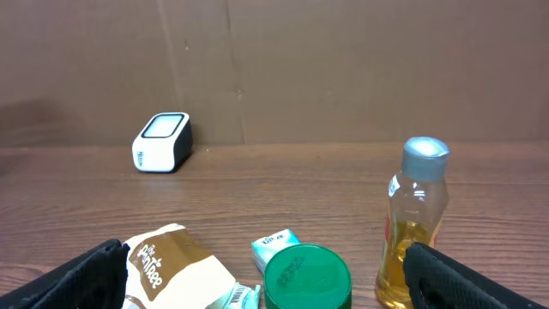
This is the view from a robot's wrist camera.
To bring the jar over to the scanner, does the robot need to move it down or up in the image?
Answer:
up
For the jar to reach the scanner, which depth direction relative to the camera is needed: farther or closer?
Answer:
farther
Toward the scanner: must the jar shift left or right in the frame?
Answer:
left
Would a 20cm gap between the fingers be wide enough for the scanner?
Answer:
yep
